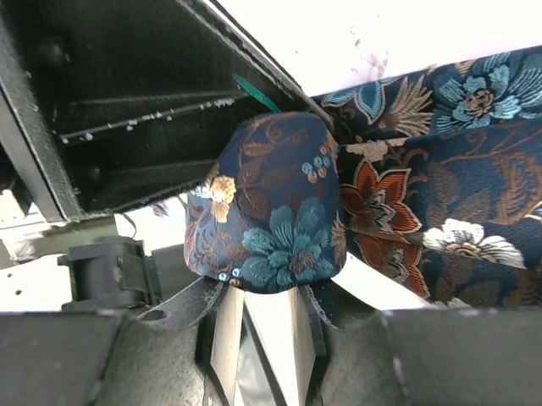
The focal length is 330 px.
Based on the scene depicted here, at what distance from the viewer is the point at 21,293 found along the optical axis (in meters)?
0.279

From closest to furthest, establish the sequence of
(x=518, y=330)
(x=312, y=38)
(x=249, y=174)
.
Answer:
(x=518, y=330), (x=249, y=174), (x=312, y=38)

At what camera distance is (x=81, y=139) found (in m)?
0.078

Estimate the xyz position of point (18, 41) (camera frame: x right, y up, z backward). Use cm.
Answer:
(-4.7, 3.1, -6.2)

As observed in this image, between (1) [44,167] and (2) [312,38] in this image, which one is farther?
(2) [312,38]

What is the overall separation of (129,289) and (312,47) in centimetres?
27.8

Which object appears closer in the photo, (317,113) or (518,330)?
(518,330)

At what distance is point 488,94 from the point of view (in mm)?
79

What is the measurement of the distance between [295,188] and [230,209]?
0.066 ft

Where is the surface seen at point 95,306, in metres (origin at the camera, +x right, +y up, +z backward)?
(-0.158, -0.093, -0.298)

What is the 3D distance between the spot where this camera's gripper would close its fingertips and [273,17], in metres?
0.117

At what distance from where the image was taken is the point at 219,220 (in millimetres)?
100

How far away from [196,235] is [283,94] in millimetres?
52

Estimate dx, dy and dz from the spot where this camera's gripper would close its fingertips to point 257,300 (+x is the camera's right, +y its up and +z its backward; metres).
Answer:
(-0.008, -0.060, -0.125)

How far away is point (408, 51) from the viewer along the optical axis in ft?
0.321

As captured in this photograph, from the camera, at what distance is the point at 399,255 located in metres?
0.115

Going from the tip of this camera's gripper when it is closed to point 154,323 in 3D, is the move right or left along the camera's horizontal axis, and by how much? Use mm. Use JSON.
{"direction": "left", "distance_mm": 21}

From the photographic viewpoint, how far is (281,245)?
0.318 feet

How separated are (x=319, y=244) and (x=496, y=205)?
0.047 m

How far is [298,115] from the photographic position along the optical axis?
4.02 inches

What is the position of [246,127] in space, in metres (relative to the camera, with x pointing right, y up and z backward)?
(-0.007, 0.023, -0.100)

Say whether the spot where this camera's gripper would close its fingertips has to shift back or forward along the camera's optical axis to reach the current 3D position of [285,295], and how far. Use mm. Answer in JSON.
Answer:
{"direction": "forward", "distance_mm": 69}

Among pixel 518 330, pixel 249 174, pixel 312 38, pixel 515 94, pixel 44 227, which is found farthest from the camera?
pixel 44 227

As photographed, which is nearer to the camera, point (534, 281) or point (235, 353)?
point (534, 281)

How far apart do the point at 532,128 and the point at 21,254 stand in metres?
0.785

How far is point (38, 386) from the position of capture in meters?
0.030

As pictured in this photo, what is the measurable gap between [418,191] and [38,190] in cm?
10.5
